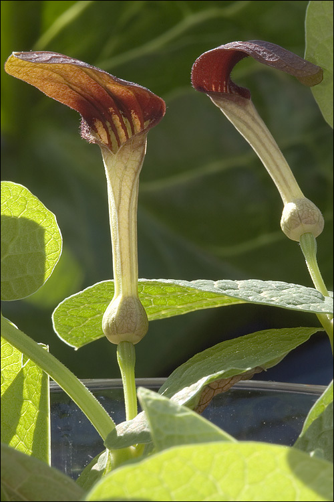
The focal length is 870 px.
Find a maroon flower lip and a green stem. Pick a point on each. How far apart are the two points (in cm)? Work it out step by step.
Maroon flower lip: at (90, 96), depth ≈ 13.5 cm
Green stem: at (128, 377), depth ≈ 12.8 cm
Offset in the image plane ≈ 4.3 cm
Depth offset = 13.5 − 12.8 = 0.7 cm
Total distance = √(offset in the image plane² + depth offset²) = √(4.3² + 0.7²) = 4.4 cm
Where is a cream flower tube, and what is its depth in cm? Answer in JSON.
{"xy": [121, 159], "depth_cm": 13.7}
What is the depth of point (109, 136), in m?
0.14
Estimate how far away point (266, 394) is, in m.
0.17
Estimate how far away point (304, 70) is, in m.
0.13
